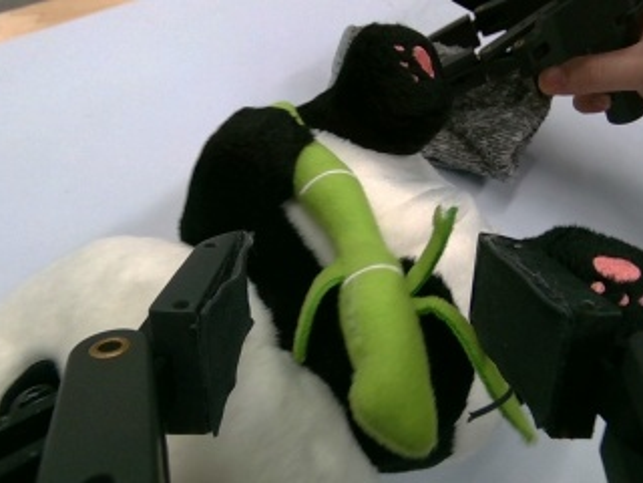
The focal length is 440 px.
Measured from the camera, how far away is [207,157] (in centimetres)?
14.5

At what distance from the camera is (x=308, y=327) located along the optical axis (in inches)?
4.90

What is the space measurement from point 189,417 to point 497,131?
0.27 m

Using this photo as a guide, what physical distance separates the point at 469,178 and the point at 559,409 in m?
0.27

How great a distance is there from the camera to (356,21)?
415 mm

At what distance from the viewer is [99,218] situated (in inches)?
9.70

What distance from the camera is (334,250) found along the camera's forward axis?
0.438 feet

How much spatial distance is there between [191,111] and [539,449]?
295mm

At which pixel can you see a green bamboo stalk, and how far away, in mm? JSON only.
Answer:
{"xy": [360, 302], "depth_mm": 114}

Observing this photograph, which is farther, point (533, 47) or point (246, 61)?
point (246, 61)

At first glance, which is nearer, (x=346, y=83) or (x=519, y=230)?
(x=346, y=83)

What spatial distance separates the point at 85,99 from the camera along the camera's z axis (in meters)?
0.30

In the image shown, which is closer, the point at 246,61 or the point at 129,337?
the point at 129,337

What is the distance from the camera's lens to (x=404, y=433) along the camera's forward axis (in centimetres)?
10.2

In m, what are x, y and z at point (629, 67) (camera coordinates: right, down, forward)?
(0.165, -0.093, 0.231)

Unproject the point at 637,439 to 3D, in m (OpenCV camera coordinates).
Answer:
(0.045, 0.028, 0.061)

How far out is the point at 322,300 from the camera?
0.12m

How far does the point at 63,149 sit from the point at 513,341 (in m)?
0.28
